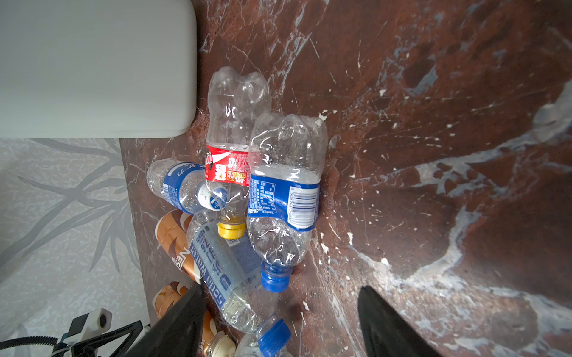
Tell me how far into the scene the spot at (375, 19) sits, measured from the camera. Answer in inches. Answer: Approximately 5.7 in.
What is the depth value of the spot at (502, 259)? Answer in inches. Answer: Approximately 4.5 in.
What is the depth value of the spot at (239, 172)? Answer in inches. Answer: Approximately 7.5 in.
Depth-wise, how much farther is the spot at (47, 331) than the spot at (104, 71)? Answer in inches. Answer: Approximately 11.9 in.
I want to know how far the spot at (56, 309) is from the camera. Answer in inches. Answer: Approximately 21.3 in.
Tell me the distance from the viewpoint to the spot at (170, 201). Answer in inches. Answer: Approximately 10.6 in.
Estimate, in the real 3D scene, the distance from the spot at (47, 331) to the spot at (502, 259). Answer in inches. Answer: Approximately 35.3 in.
